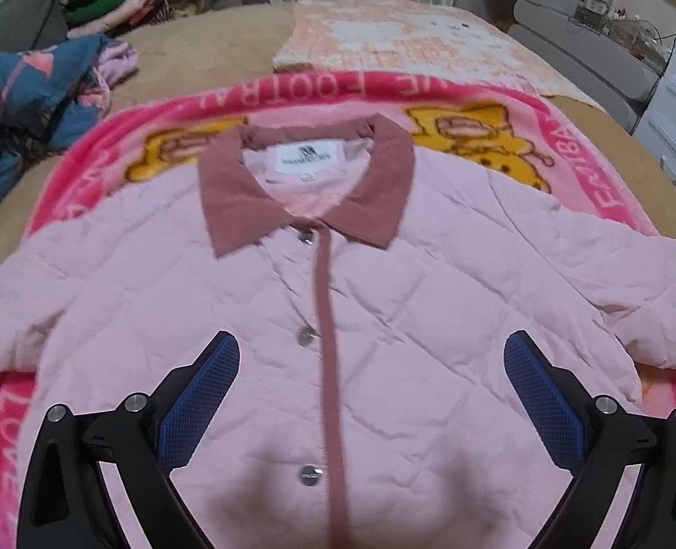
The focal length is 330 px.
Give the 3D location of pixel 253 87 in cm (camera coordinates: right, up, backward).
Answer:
(-13.8, 28.5, -43.2)

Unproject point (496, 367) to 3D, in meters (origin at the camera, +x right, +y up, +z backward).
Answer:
(0.112, -0.070, -0.208)

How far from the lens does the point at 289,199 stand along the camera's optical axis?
12.00 inches

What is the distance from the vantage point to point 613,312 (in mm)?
206

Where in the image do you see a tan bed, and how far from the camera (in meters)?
[201,43], 0.751 meters

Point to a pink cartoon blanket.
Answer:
(80, 175)

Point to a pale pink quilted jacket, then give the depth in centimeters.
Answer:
(397,312), 24.1 centimeters

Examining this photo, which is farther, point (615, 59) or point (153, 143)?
point (615, 59)

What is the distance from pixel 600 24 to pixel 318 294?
2108 mm

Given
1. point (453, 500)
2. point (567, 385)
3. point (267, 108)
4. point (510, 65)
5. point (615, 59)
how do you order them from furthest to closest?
1. point (615, 59)
2. point (510, 65)
3. point (267, 108)
4. point (453, 500)
5. point (567, 385)

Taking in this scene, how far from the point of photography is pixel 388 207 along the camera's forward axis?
28.9 centimetres

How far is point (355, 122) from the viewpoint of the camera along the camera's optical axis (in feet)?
1.199

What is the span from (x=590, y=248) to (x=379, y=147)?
0.244 metres

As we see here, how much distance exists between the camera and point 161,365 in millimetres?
217

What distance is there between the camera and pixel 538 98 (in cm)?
46.8

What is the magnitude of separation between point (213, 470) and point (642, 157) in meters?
0.825

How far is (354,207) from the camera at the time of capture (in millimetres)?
291

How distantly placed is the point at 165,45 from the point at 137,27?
2.669ft

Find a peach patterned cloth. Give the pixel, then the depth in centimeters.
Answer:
(402,37), 68.4 centimeters

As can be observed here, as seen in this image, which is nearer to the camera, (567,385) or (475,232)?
(567,385)

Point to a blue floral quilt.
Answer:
[16, 106]

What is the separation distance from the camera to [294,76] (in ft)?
1.429
